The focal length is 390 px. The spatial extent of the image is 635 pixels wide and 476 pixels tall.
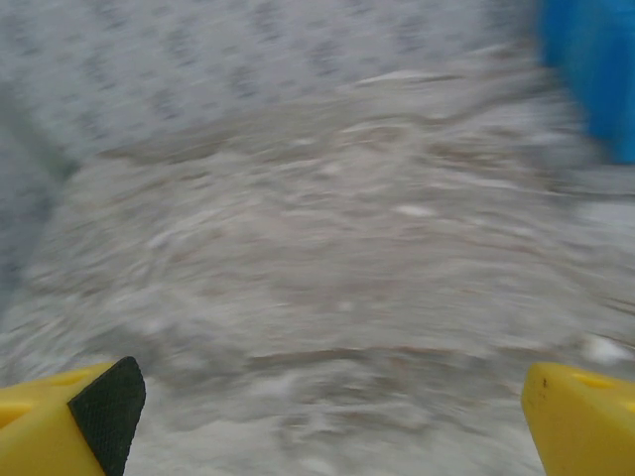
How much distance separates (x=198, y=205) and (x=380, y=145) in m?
0.22

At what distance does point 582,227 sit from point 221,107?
467 mm

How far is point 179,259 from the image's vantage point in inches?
15.65

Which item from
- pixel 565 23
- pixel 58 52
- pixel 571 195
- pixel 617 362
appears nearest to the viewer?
pixel 617 362

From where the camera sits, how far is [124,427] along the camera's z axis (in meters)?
0.09

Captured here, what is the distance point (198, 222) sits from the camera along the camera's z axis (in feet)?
1.40

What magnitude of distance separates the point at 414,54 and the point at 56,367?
21.58 inches

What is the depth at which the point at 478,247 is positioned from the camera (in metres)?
0.32

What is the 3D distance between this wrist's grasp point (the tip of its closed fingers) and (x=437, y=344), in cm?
20.9

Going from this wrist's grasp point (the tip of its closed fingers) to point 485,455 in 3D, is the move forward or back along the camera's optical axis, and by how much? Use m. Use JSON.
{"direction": "forward", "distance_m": 0.139}

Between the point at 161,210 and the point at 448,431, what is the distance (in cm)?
37.5

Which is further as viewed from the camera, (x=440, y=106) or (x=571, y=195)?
(x=440, y=106)

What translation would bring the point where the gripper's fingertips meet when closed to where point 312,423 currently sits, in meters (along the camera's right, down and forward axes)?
(-0.008, 0.093, 0.174)

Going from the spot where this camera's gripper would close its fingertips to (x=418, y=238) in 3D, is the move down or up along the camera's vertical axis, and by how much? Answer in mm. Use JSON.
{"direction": "up", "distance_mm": 35}

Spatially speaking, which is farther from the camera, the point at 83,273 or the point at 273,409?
the point at 83,273

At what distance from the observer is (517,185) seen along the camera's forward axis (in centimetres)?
35.3

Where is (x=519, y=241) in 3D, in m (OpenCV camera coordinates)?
(0.161, 0.002, 0.317)

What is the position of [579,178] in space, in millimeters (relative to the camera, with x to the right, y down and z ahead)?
(229, -54, 342)

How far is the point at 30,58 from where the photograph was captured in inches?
19.01

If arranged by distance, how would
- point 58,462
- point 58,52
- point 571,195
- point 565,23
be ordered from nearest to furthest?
point 58,462
point 571,195
point 565,23
point 58,52

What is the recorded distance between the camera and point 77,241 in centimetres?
45.6

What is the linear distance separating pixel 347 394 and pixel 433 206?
185 millimetres

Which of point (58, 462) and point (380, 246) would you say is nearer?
point (58, 462)

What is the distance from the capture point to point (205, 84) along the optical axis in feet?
1.74

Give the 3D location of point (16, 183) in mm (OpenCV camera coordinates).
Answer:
(-406, -73, 511)

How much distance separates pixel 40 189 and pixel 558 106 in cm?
66.6

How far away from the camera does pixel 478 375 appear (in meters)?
0.26
